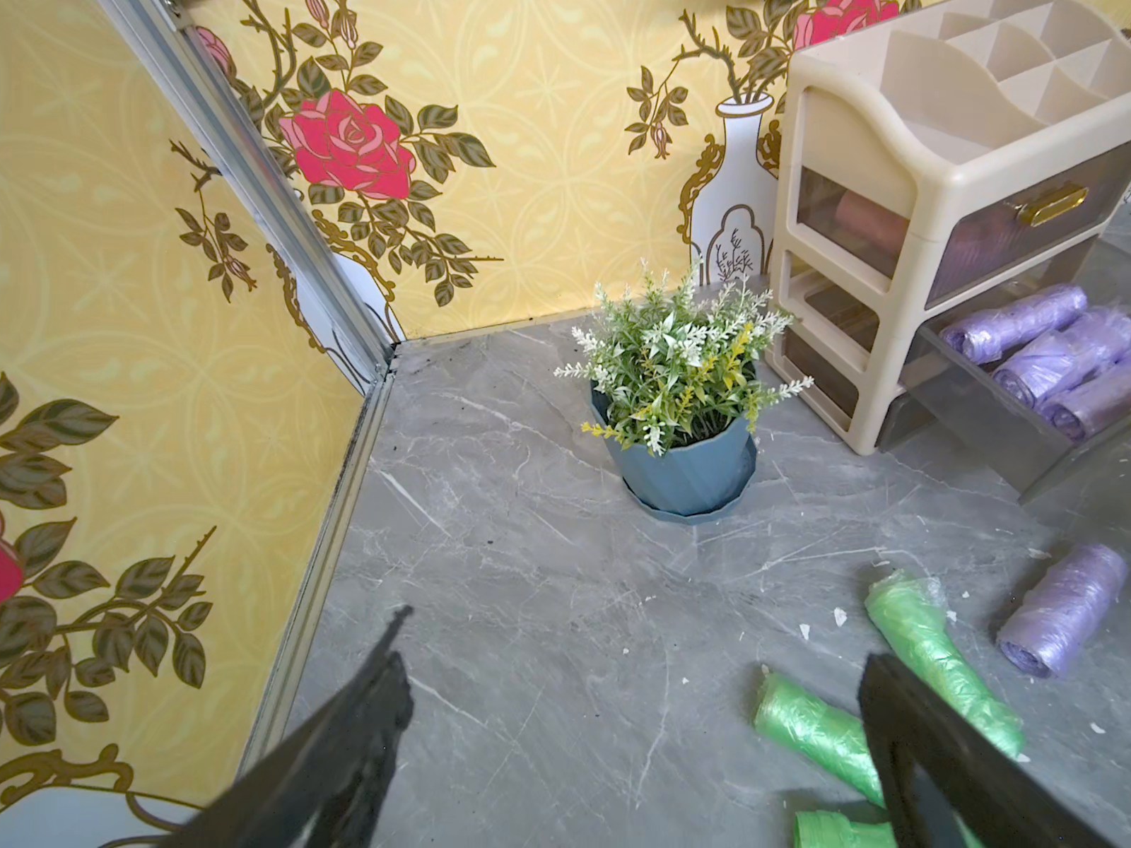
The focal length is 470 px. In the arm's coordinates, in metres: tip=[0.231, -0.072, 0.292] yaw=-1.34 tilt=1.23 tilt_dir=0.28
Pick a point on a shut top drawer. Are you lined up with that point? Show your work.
Shut top drawer: pixel (1009, 242)
Where the gripper would land if lowered vertically: (681, 820)
Gap right in the picture: about 0.255 m
Gap up in the picture: about 0.275 m
Picture right, in the arm's axes = (cos(yaw), sin(yaw)) = (cos(-1.34), sin(-1.34)) = (0.229, -0.973)
Picture up, in the arm's axes = (-sin(yaw), cos(yaw)) = (0.973, 0.229)
Move = gap right * picture right + gap up * picture up = 0.255 * (0.229, -0.973) + 0.275 * (0.973, 0.229) = (0.326, -0.185) m
Target = tip + move = (0.231, -0.072) + (0.326, -0.185) = (0.557, -0.257) m
Length of the move = sqrt(0.326^2 + (-0.185)^2) = 0.375 m
Lined up (within 0.02 m)? 0.375 >= 0.02, so no
